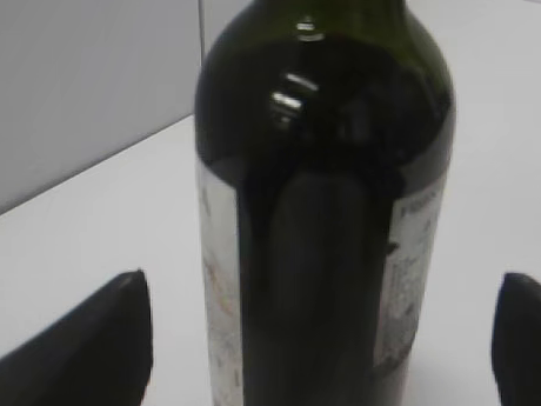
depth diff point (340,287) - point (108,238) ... -16.9 centimetres
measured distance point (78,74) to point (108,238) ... 10.6 centimetres
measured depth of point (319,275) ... 12.0 centimetres
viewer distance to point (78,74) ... 33.7 centimetres
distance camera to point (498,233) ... 30.7 centimetres
